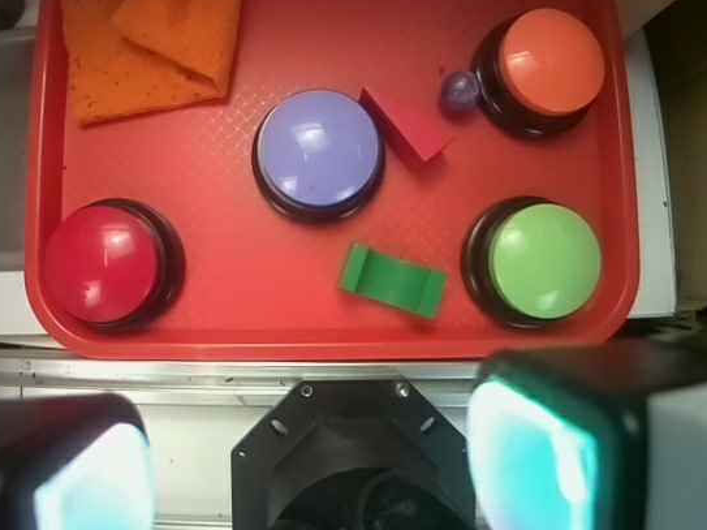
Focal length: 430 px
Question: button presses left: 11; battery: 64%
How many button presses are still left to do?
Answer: 11 button presses

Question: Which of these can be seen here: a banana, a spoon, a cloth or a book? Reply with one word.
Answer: Cloth

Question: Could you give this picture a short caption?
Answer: Colourful buttons and blocks on a tray

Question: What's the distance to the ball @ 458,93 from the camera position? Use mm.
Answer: About 282 millimetres

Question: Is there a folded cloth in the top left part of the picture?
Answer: Yes, there is.

